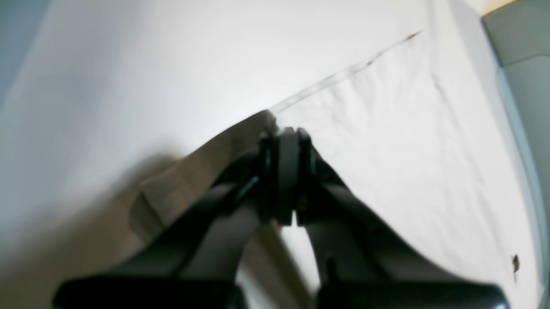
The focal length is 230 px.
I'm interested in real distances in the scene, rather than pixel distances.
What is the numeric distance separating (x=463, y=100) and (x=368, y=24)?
0.767 ft

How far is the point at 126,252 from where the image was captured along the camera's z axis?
0.140 meters

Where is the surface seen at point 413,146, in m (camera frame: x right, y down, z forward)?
(0.173, -0.014, 0.303)

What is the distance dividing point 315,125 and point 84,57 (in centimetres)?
18.3

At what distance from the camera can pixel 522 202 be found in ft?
1.473

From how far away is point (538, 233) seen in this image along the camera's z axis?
0.464m

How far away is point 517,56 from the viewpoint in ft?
1.470

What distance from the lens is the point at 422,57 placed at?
0.353 metres

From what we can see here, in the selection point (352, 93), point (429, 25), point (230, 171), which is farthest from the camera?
point (429, 25)

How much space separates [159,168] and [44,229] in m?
0.066

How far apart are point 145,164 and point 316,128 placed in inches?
5.86

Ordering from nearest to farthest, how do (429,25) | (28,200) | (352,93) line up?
(28,200) < (352,93) < (429,25)

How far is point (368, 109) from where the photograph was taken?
0.893 feet

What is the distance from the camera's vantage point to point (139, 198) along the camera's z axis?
5.84 inches

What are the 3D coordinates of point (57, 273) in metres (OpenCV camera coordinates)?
(-0.121, 0.063, 0.124)

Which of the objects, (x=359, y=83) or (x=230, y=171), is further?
(x=359, y=83)

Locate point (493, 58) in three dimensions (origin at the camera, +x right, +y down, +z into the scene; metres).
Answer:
(0.445, -0.206, 0.478)

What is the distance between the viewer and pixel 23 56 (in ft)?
0.438

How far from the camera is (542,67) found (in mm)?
428

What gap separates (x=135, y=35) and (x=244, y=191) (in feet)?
0.522

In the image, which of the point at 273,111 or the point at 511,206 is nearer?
the point at 273,111

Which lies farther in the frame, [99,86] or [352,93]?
[352,93]

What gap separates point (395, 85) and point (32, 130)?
35.3 centimetres
